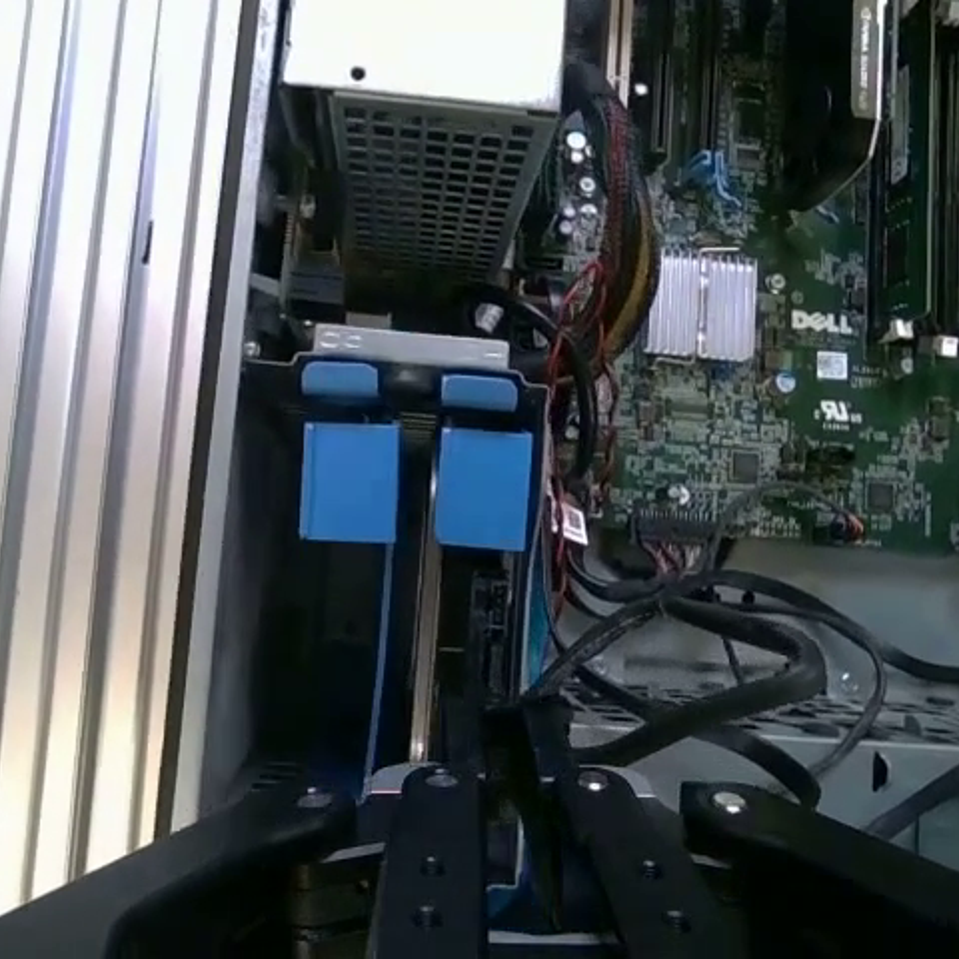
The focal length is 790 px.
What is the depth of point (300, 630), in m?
0.30
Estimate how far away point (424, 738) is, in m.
0.18
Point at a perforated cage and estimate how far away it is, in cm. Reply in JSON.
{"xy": [438, 174], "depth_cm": 20.7}
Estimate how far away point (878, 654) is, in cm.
31.4
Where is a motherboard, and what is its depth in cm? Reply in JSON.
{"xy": [868, 394], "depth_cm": 32.6}
